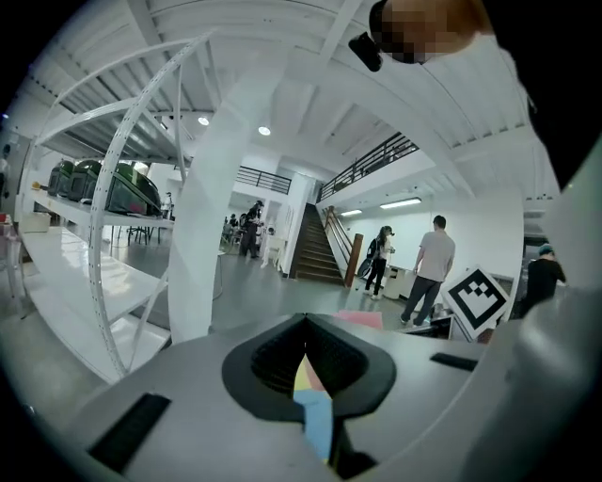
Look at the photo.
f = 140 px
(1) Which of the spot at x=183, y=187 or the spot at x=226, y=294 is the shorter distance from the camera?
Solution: The spot at x=183, y=187
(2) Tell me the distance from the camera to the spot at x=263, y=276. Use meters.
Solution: 2.50 m
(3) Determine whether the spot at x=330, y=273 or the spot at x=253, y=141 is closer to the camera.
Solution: The spot at x=330, y=273
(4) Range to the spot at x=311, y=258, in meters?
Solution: 3.38 m
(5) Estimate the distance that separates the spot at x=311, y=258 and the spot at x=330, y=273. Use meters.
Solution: 0.58 m
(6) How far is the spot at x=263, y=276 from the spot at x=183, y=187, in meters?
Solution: 2.08 m
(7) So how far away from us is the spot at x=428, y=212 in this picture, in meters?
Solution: 2.62 m
